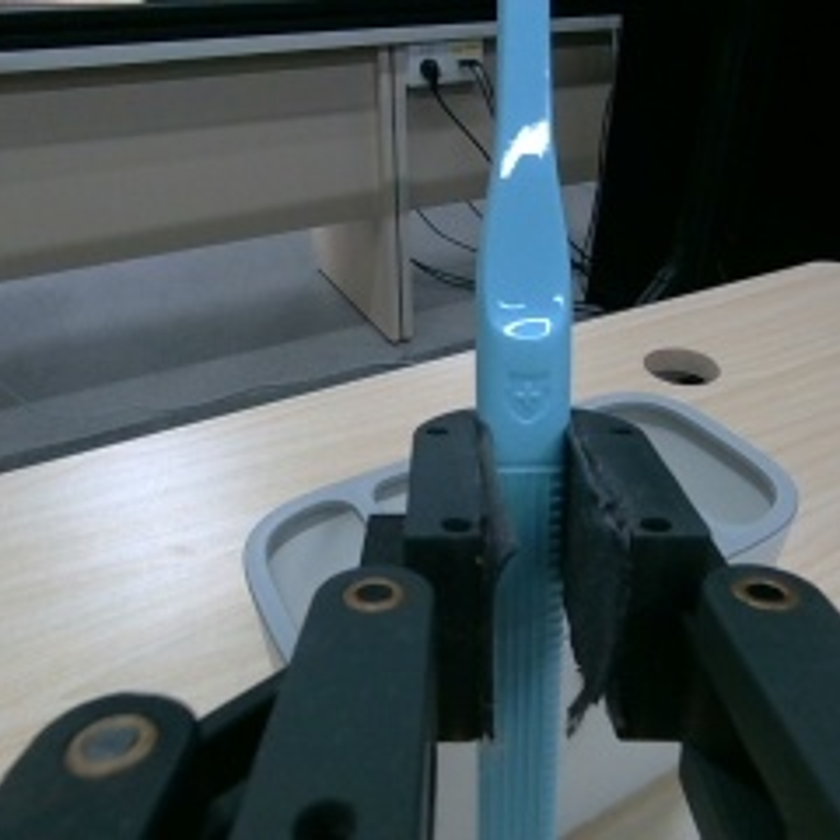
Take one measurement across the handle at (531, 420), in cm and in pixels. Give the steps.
True span ≈ 1.0 cm
Opposite edges: (484, 420), (568, 420)
Apparent span = 568 - 484 = 84 px
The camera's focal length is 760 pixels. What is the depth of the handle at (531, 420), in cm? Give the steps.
Distance = focal length * true span / apparent span = 760 * 1.0 / 84 = 9.0 cm
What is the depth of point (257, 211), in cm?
161.3
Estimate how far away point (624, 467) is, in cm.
8.8
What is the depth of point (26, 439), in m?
1.531
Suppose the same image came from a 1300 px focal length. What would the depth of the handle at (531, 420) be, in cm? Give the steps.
Distance = focal length * true span / apparent span = 1300 * 1.0 / 84 = 15.5 cm
